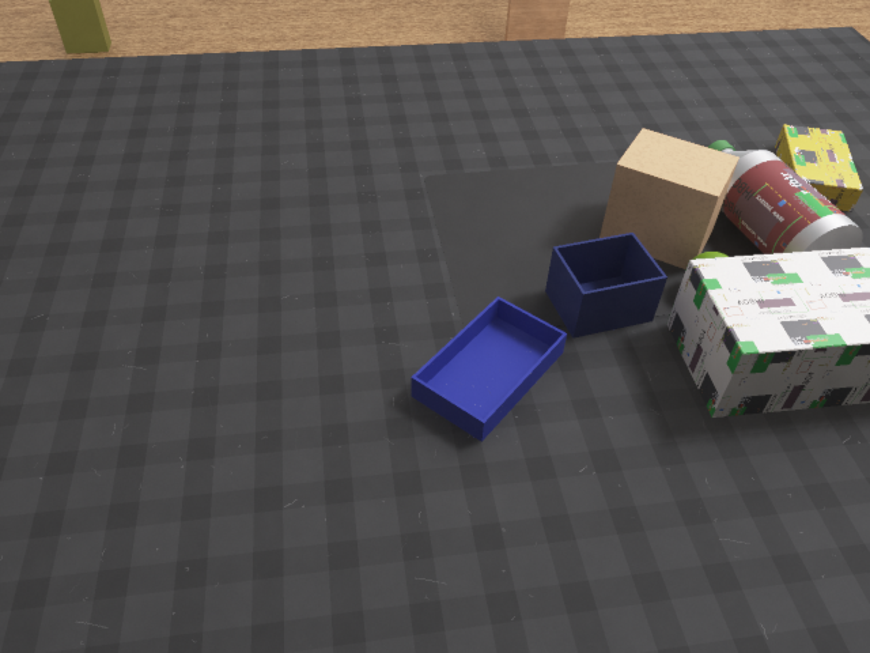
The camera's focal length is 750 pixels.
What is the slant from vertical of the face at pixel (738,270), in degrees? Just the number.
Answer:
90
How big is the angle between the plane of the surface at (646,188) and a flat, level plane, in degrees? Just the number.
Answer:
90
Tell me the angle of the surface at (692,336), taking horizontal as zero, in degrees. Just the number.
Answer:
90
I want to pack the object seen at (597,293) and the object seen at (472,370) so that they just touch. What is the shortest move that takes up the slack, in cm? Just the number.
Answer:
2
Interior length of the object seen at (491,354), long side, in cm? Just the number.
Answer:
11
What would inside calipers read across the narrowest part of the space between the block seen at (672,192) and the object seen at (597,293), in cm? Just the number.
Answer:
4
